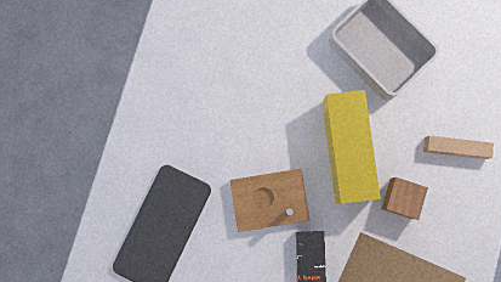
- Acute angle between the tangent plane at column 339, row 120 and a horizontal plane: 0°
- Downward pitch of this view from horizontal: 85°
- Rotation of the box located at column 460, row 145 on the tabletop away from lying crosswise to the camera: 7°
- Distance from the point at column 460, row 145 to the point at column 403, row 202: 10 cm
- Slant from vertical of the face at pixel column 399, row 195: 89°
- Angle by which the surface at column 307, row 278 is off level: 0°
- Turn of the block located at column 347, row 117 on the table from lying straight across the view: 83°
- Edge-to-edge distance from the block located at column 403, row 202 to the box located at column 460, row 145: 4 cm
